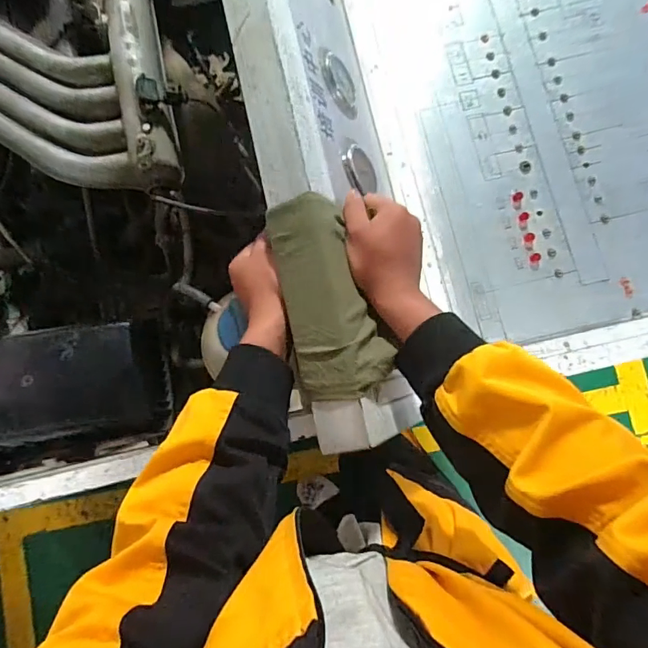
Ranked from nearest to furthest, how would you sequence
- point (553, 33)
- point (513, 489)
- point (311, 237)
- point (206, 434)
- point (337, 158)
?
point (513, 489) < point (206, 434) < point (311, 237) < point (337, 158) < point (553, 33)

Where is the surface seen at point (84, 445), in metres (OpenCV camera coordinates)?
(-0.338, 0.171, 0.636)

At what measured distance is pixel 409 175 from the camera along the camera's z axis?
24.98 inches

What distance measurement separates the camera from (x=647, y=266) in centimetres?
62.0

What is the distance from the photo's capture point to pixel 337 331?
38.7 centimetres

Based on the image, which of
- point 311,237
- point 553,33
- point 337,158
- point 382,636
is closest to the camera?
point 382,636

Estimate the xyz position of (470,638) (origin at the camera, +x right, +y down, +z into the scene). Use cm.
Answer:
(8.3, 17.8, 25.5)

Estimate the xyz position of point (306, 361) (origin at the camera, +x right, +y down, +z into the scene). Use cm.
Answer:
(-1.6, 3.4, 40.3)

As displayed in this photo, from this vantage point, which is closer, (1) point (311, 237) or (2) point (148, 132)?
(1) point (311, 237)

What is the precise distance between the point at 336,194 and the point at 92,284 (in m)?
0.637

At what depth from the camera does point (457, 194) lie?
63.2 centimetres

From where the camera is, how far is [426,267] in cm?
61.5

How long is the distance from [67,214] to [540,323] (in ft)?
2.597

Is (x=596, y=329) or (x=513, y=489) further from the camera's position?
(x=596, y=329)

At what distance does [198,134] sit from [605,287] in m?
0.726

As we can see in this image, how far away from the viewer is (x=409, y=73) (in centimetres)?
66.1

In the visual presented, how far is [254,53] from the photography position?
0.431 m

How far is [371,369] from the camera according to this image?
38.9 centimetres

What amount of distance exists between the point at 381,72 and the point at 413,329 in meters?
0.453

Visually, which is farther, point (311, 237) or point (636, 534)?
point (311, 237)

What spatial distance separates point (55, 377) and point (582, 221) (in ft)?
2.459

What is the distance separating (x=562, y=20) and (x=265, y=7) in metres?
0.504

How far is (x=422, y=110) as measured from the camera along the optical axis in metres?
0.650
